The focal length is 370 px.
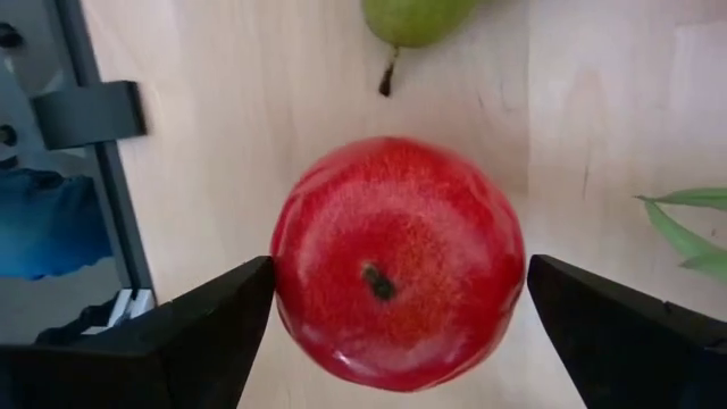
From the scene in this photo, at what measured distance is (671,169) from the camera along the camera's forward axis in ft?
0.44

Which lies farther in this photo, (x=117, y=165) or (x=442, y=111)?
(x=117, y=165)

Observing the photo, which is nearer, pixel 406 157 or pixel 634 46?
pixel 406 157

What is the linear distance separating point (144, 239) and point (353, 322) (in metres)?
0.14

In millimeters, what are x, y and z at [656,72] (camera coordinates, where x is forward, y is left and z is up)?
(127, -102, 47)

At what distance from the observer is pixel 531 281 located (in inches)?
4.20

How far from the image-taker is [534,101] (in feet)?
0.45

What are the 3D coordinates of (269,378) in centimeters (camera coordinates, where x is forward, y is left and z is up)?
(19.2, 5.0, -9.0)

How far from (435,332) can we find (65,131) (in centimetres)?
18.8

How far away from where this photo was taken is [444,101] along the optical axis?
0.14 m

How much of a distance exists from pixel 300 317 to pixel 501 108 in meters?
0.10

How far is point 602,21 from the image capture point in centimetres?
12.7

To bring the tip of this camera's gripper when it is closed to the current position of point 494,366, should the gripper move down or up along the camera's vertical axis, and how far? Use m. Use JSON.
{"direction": "down", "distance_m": 0.054}

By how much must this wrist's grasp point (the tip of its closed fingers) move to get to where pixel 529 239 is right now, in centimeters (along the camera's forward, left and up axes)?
(4.1, -5.7, 0.5)

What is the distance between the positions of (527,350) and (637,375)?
99 millimetres

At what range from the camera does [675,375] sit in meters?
0.06

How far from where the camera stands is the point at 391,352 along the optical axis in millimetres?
92

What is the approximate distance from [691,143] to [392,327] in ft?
0.42

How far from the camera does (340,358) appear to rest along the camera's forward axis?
0.09 meters

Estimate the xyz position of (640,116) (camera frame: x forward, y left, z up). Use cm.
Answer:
(13.1, -9.9, 3.2)

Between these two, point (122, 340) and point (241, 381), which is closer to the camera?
point (122, 340)

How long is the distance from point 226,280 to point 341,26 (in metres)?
0.11

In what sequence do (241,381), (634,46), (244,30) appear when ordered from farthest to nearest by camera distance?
(244,30) > (634,46) > (241,381)

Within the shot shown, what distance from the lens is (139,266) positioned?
19.1 centimetres

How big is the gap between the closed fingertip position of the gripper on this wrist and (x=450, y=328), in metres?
0.03

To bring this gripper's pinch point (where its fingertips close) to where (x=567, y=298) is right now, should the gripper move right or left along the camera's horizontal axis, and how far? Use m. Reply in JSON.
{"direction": "right", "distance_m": 0.039}

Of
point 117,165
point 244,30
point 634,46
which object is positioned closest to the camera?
point 634,46
